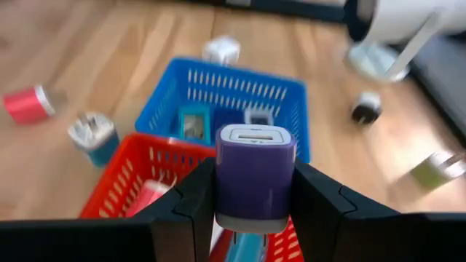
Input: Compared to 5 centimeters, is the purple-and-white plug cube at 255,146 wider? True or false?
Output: False
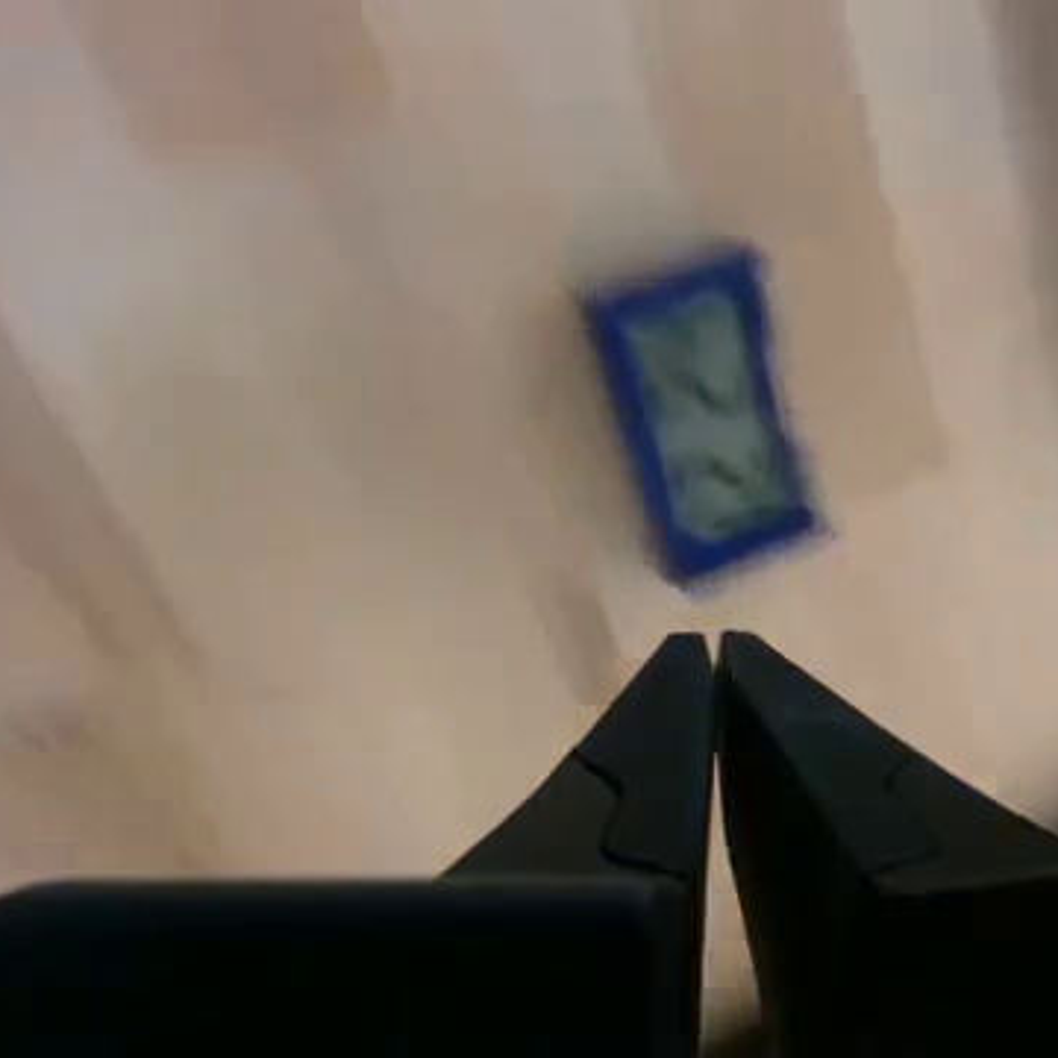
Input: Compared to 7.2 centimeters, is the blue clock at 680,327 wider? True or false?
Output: False
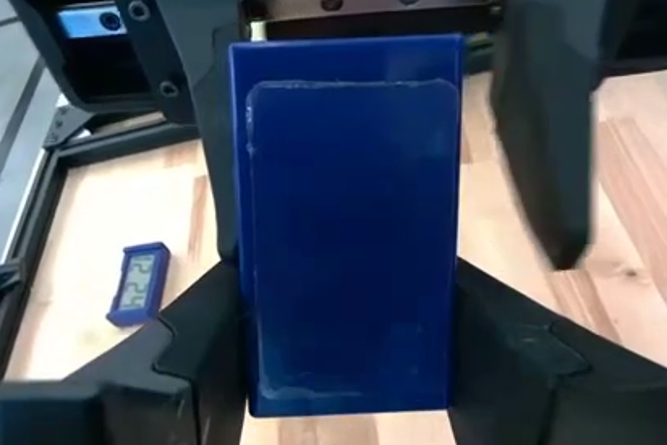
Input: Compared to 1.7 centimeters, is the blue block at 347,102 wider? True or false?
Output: True
